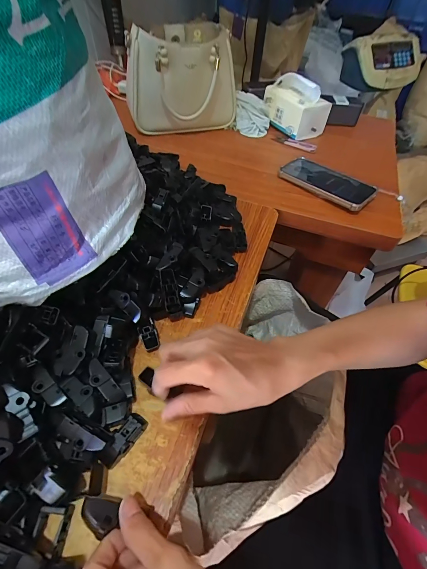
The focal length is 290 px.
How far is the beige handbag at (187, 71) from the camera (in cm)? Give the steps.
Opposite edges: (179, 23), (179, 133)
Actual size across the view ≈ 23.8 cm
Apparent size = 133 - 23 = 110 px
Distance = focal length × actual size / apparent size = 290 × 23.8 / 110 = 62.7 cm
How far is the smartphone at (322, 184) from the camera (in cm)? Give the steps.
Opposite edges: (283, 166), (369, 202)
Actual size across the view ≈ 17.4 cm
Apparent size = √((369 - 283)² + (202 - 166)²) = 93 px
Distance = focal length × actual size / apparent size = 290 × 17.4 / 93 = 54.3 cm
